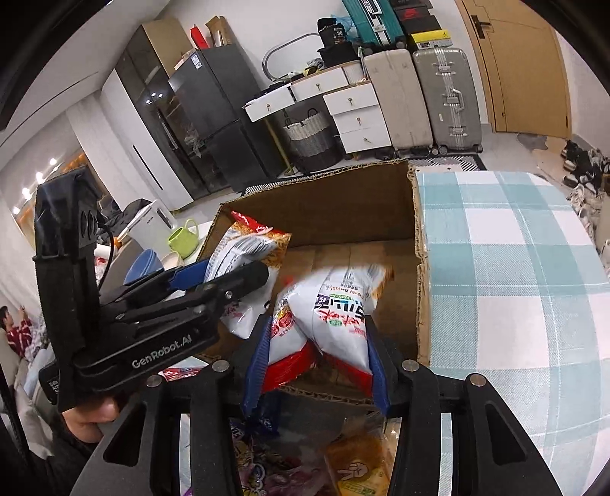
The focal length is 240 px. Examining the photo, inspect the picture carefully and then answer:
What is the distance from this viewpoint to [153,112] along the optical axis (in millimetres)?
2345

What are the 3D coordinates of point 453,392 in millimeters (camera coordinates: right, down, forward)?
(48, 44, 62)

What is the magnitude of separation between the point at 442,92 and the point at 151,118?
385.1cm

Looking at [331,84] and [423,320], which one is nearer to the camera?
[423,320]

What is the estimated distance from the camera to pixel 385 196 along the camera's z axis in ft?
0.722

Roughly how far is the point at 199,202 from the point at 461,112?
3.543 meters

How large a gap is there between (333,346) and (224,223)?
228mm

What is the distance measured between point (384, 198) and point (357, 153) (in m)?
1.858

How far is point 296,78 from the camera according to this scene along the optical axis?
153.7cm

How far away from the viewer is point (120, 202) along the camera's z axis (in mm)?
2794

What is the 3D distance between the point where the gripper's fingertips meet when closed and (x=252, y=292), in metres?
0.064

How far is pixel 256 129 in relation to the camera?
206.2cm

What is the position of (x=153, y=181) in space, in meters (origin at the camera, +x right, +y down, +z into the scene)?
(-2.851, -1.461, 3.195)

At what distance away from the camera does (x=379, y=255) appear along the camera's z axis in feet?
0.875

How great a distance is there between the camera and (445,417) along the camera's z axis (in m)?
0.150

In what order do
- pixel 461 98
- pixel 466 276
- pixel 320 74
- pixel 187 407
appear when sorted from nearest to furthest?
pixel 187 407 → pixel 466 276 → pixel 461 98 → pixel 320 74

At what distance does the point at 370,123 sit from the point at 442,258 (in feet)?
5.472

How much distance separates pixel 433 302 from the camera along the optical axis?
0.232 m

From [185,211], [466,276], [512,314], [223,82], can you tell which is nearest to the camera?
[512,314]

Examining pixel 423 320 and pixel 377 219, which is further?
pixel 377 219

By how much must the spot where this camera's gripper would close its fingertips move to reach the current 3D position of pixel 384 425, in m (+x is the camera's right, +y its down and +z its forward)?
(0.052, 0.089, 0.017)

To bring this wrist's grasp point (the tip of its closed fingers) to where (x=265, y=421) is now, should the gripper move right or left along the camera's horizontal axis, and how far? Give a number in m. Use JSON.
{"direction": "left", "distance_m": 0.049}

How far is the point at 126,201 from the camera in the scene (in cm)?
288.8

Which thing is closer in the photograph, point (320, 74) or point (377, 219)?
point (377, 219)

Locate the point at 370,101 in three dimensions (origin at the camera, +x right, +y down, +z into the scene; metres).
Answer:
(0.398, -1.188, 1.374)

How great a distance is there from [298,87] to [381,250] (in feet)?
6.167

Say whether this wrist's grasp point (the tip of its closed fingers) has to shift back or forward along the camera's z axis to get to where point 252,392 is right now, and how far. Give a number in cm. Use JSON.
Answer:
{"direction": "back", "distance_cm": 5.9}
